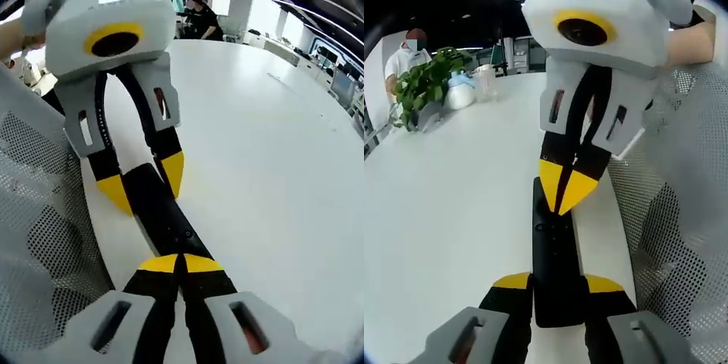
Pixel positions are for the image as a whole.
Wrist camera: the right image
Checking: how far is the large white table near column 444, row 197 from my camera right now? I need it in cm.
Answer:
19.3 centimetres.
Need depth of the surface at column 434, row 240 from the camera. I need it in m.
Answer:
0.146 metres.
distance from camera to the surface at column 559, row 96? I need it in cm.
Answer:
10.8 centimetres.
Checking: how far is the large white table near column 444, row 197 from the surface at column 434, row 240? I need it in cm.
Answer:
6.6 centimetres.
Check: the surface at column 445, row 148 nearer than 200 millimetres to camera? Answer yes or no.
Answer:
No.
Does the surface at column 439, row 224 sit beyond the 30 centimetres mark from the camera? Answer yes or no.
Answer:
No.
